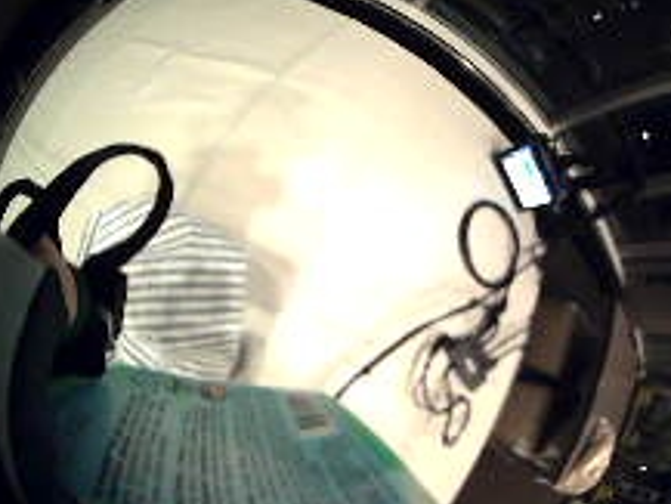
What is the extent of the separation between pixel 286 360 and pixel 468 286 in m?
0.266

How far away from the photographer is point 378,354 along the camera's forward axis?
289 mm

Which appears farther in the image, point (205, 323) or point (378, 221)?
point (378, 221)

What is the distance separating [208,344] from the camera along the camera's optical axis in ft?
0.723

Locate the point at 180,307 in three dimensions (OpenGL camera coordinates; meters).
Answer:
(-0.151, -0.051, -0.214)

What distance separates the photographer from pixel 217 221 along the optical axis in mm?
267

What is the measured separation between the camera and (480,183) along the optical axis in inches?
14.05

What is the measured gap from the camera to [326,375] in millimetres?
277

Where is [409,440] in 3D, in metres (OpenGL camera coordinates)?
(0.100, -0.269, -0.283)

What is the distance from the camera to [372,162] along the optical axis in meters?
0.323

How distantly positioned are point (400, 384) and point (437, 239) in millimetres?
203

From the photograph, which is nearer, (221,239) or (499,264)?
(221,239)

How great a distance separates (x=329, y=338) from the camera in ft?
0.933

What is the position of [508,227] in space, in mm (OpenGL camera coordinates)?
(293, 46, -364)

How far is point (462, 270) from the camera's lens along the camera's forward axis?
0.328 meters

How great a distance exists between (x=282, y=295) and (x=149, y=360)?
0.548ft

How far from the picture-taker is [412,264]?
31.6 centimetres

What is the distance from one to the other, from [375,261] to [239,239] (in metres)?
0.162

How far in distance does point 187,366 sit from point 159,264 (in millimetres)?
104

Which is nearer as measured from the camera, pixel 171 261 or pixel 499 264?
pixel 171 261

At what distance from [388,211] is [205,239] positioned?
21.7 cm
